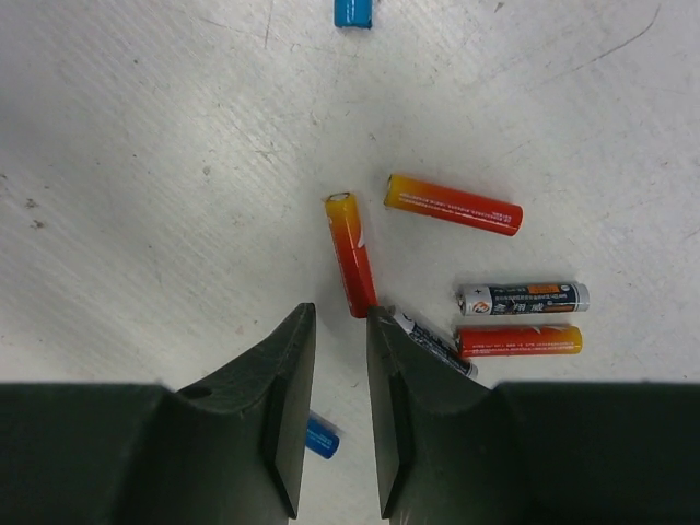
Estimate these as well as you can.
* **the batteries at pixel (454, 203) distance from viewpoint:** 133mm
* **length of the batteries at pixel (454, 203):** 43mm
